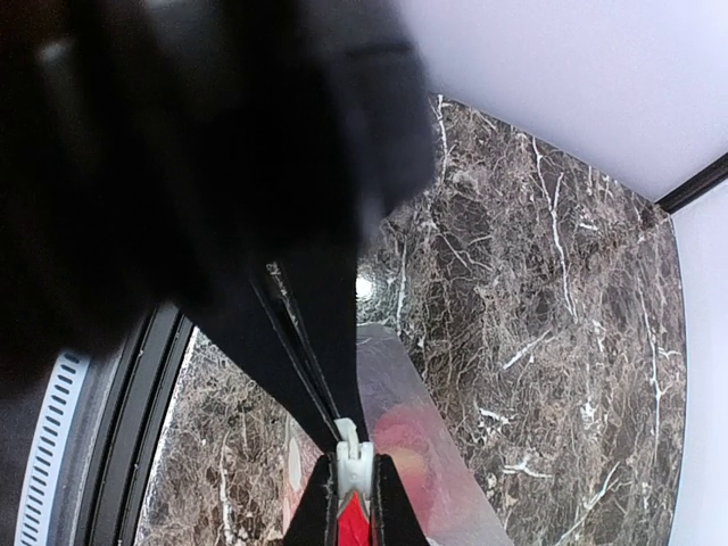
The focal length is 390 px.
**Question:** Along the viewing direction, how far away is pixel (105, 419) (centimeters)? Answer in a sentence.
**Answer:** Relative to the camera, pixel (105, 419) sits at a depth of 29.5 centimeters.

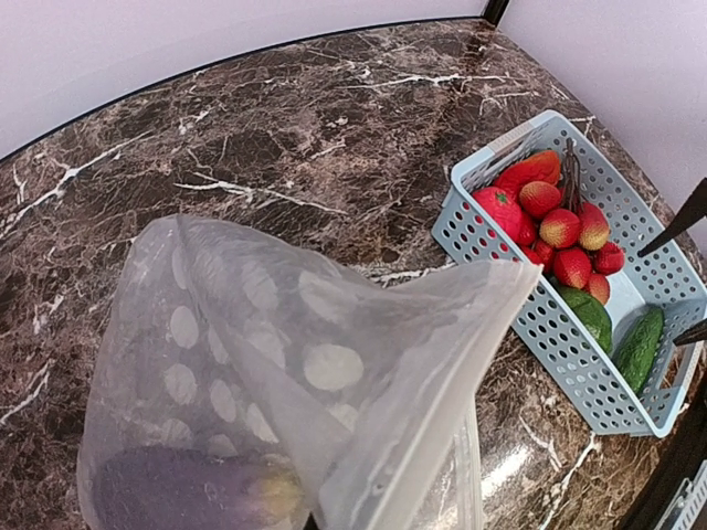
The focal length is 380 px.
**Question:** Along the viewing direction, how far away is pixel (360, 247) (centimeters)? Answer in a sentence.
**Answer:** Relative to the camera, pixel (360, 247) sits at a depth of 33.9 centimeters.

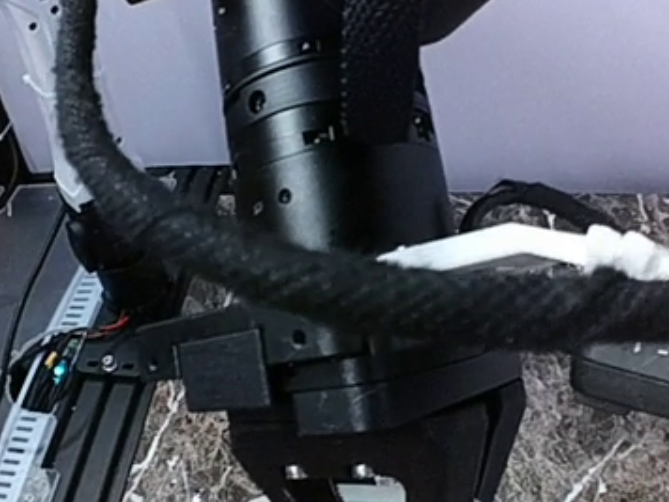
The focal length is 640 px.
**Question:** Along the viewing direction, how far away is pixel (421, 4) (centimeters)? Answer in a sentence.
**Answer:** Relative to the camera, pixel (421, 4) sits at a depth of 9.9 centimeters.

